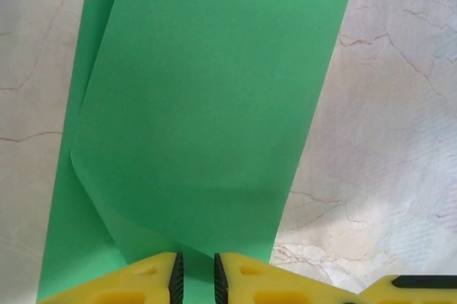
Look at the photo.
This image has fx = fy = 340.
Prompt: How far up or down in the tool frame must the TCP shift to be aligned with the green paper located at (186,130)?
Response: Go 3.0 cm up.

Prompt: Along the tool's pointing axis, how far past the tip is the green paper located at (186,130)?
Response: Estimated 2.7 cm.

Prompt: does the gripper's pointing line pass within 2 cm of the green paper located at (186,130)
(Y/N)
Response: N

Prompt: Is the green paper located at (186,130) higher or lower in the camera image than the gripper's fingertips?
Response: In the camera image, the green paper located at (186,130) appears higher than the gripper's fingertips.

